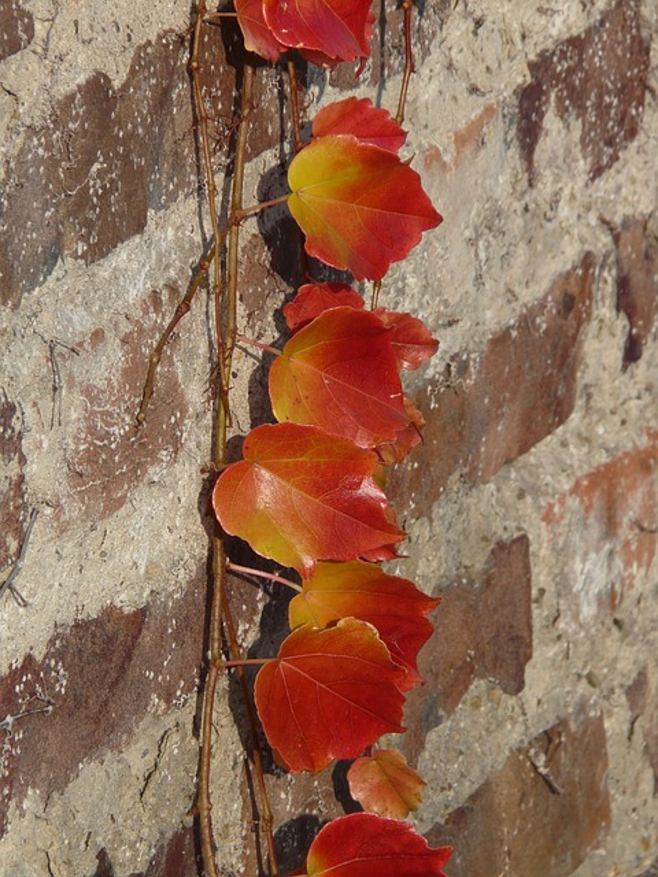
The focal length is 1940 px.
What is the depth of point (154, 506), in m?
0.71
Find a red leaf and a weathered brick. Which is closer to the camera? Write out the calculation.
Red leaf: at (305, 498), depth ≈ 71.3 cm
Weathered brick: at (503, 393), depth ≈ 89.2 cm
Compare the depths: 71.3 < 89.2
Answer: red leaf
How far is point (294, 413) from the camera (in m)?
0.72
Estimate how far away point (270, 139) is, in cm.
73.9
